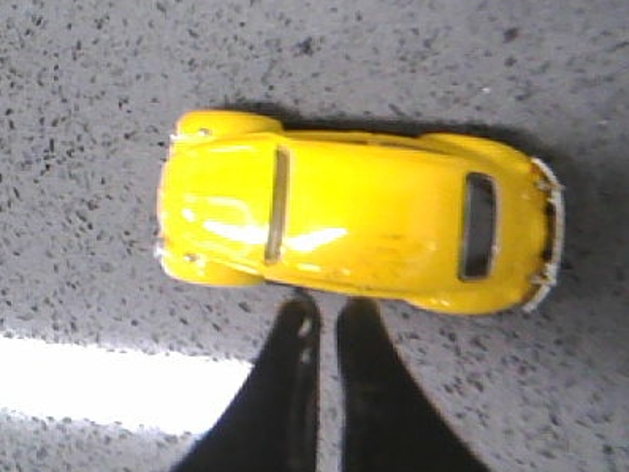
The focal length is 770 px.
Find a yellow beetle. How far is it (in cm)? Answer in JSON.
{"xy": [444, 224], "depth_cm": 19.2}
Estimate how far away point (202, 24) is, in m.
0.236
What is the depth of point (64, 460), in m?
0.227
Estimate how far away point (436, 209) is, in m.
0.192
